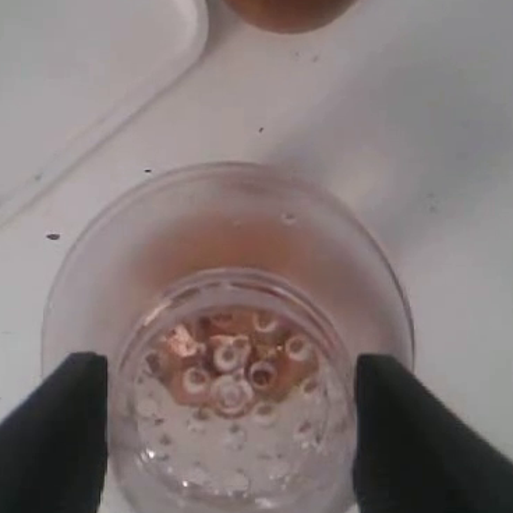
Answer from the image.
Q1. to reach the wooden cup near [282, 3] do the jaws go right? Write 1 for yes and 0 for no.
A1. 1

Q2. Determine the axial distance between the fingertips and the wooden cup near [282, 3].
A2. 174 mm.

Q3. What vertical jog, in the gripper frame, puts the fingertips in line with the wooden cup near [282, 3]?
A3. Up by 54 mm.

